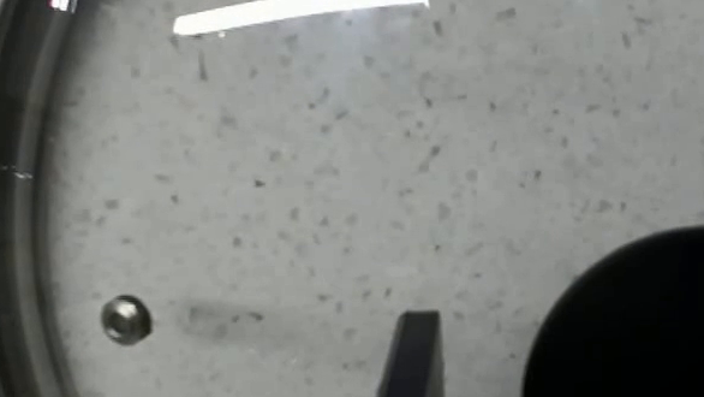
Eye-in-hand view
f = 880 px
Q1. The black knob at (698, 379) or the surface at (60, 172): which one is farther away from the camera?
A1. surface at (60, 172)

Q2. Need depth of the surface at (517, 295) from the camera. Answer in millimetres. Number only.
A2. 202

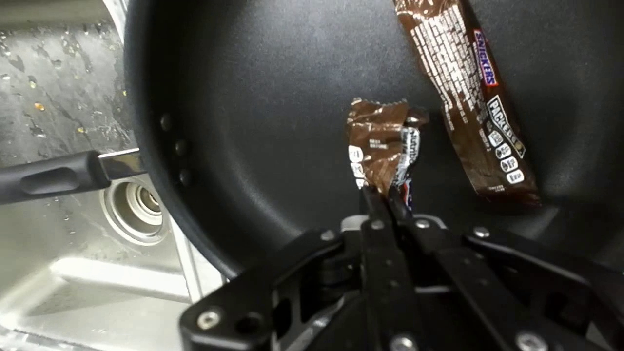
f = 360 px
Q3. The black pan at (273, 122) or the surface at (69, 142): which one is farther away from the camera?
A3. surface at (69, 142)

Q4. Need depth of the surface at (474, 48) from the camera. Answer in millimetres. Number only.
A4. 181

